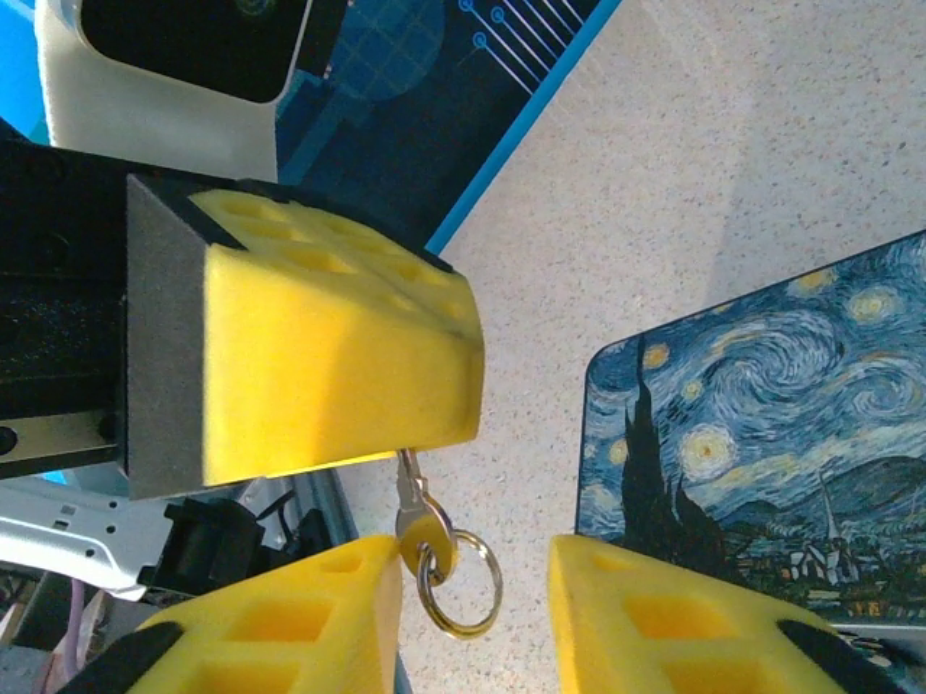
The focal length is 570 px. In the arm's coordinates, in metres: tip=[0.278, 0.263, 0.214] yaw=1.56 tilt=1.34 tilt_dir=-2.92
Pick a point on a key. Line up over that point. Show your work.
Key: at (423, 524)
Going straight down, the gripper lands at: (473, 563)
Offset right in the image ~ -0.003 m
Offset up in the image ~ 0.005 m
Image right, in the arm's axes = (cos(yaw), sin(yaw)) = (cos(1.56), sin(1.56)) = (0.011, 1.000)
Image up, in the arm's axes = (-sin(yaw), cos(yaw)) = (-1.000, 0.011)
Move = offset right * image right + offset up * image up = -0.003 * (0.011, 1.000) + 0.005 * (-1.000, 0.011) = (-0.005, -0.003) m
Goal = tip + move = (0.278, 0.263) + (-0.005, -0.003) = (0.273, 0.260) m
Distance to move = sqrt((-0.005)**2 + (-0.003)**2) = 0.006 m
Already lined up (within 0.02 m)? 0.006 < 0.02, so yes
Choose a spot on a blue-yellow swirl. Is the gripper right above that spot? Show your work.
Blue-yellow swirl: at (767, 420)
Going straight down, the gripper lands at: (473, 563)
Offset right in the image ~ 0.026 m
Offset up in the image ~ 0.086 m
Image right, in the arm's axes = (cos(yaw), sin(yaw)) = (cos(1.56), sin(1.56)) = (0.011, 1.000)
Image up, in the arm's axes = (-sin(yaw), cos(yaw)) = (-1.000, 0.011)
Move = offset right * image right + offset up * image up = 0.026 * (0.011, 1.000) + 0.086 * (-1.000, 0.011) = (-0.086, 0.027) m
Goal = tip + move = (0.278, 0.263) + (-0.086, 0.027) = (0.192, 0.290) m
Distance to move = sqrt((-0.086)**2 + 0.027**2) = 0.090 m
Lined up (within 0.02 m)? 0.090 >= 0.02, so no
